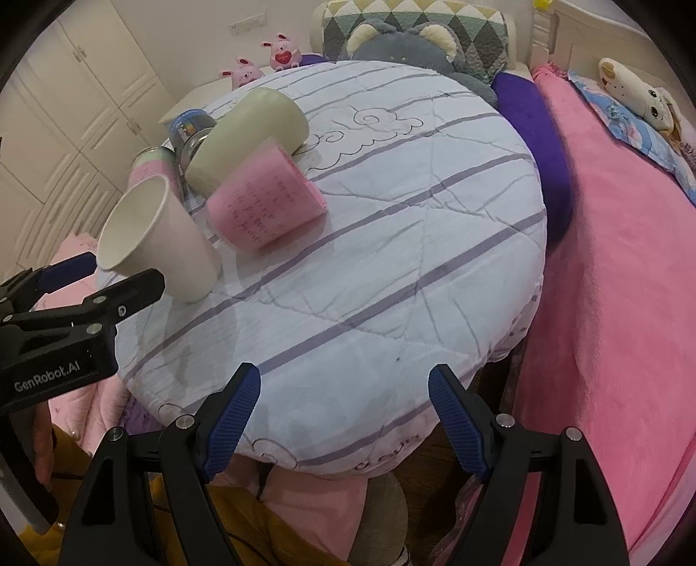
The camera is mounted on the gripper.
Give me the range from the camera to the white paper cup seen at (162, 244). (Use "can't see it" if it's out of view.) Approximately 127mm.
